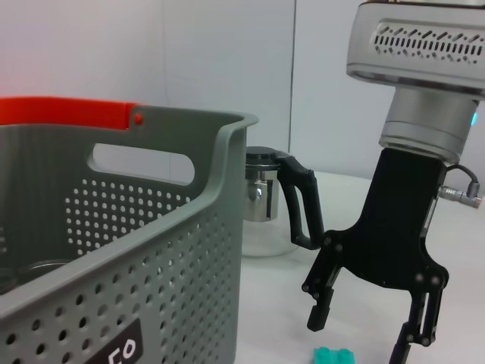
Depth estimate for the black handle, please.
[A] 51 cm
[B] 30 cm
A

Actual length of the black handle, please.
[A] 23 cm
[B] 11 cm
B

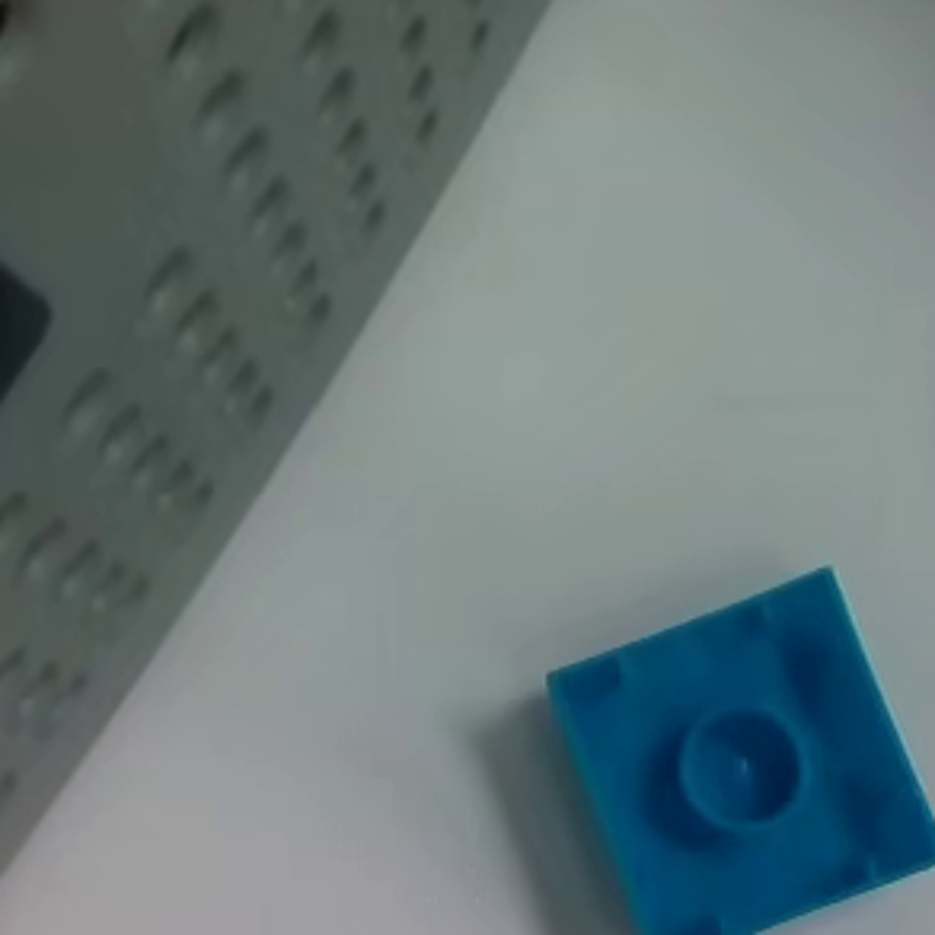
Depth estimate for the blue block, please.
[A] 37 cm
[B] 20 cm
B

